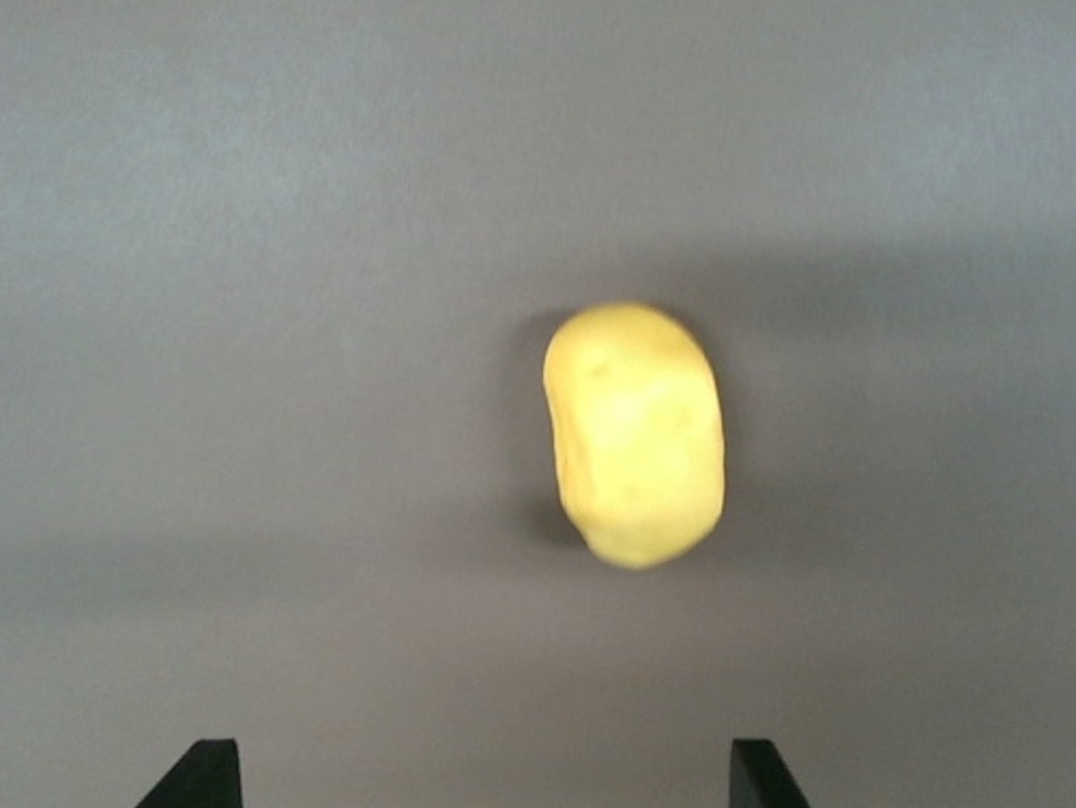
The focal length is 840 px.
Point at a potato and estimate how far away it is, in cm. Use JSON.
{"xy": [626, 372], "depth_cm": 24.8}
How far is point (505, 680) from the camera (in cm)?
34.1
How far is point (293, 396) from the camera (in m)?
0.310
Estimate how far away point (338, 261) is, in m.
0.297
